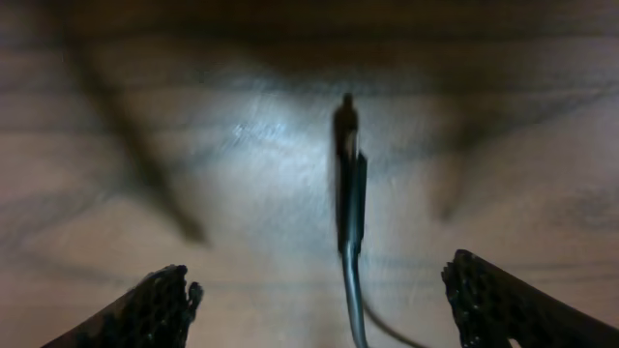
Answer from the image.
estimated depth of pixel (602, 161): 9.0 cm
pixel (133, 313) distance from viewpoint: 7.3 cm
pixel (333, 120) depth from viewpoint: 7.8 cm
